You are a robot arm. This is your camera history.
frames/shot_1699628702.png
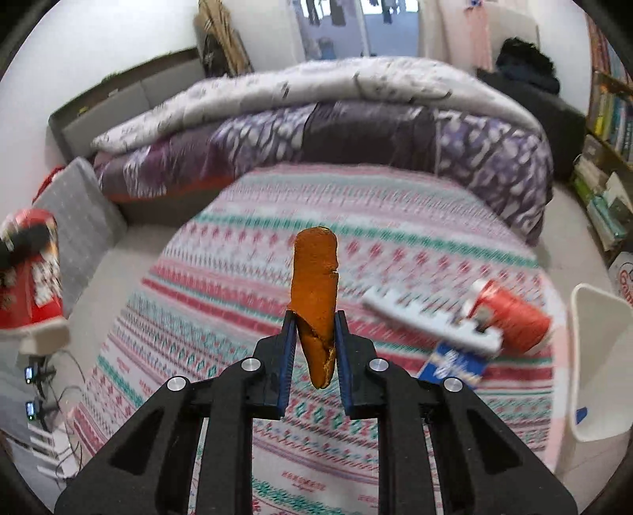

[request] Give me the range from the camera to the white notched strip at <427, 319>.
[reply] ~208 millimeters
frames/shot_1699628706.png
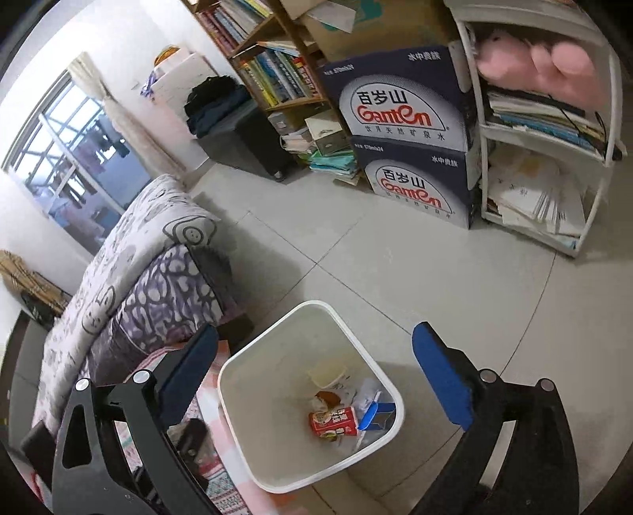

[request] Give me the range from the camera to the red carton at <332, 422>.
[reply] ~403 millimeters
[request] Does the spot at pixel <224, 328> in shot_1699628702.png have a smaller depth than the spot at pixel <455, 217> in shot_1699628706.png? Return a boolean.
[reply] true
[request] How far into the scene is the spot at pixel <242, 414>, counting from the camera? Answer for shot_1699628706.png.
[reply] ~313 millimeters
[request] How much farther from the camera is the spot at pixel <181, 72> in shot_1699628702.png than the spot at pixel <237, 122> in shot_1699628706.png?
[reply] 424 millimeters
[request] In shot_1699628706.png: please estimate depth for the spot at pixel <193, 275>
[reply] ~519 millimeters
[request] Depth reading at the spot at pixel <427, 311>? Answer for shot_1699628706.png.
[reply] ~523 millimeters
